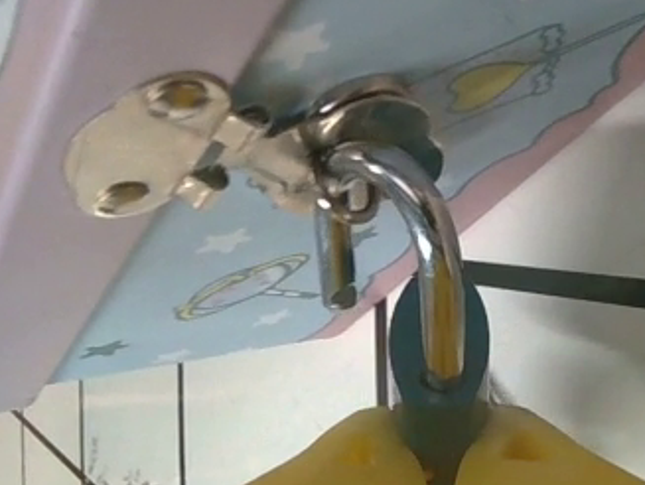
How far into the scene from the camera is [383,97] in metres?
0.08

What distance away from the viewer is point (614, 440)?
0.11m

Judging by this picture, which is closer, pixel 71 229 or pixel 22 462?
pixel 71 229

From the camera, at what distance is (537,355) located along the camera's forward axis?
119 mm

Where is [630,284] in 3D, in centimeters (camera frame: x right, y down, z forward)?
(4.2, 0.6, 10.4)

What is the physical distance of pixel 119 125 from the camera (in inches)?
2.78

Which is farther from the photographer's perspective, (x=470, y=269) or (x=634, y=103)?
(x=470, y=269)

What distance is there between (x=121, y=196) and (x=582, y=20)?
0.05 metres

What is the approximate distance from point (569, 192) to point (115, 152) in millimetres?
67

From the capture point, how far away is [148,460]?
0.27 m

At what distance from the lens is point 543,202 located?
4.56 inches

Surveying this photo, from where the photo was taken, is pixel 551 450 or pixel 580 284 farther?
pixel 580 284

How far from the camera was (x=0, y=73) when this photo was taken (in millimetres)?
76

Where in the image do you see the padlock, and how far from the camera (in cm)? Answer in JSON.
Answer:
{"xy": [436, 353], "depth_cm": 8.4}

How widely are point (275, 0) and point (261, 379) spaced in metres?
0.14

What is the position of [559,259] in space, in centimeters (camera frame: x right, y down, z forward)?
(3.5, 0.3, 11.4)

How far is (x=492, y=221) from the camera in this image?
0.12 metres
